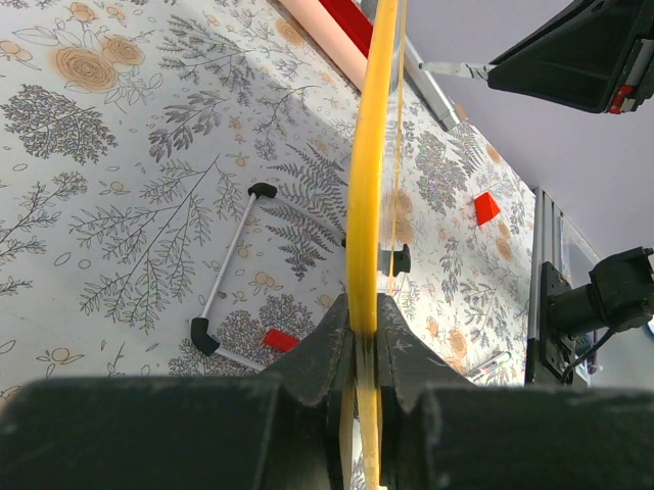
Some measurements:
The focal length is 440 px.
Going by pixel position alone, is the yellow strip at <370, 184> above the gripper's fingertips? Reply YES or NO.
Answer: YES
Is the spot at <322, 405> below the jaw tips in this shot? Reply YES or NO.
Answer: YES
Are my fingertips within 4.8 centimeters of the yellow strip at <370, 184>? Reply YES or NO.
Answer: NO
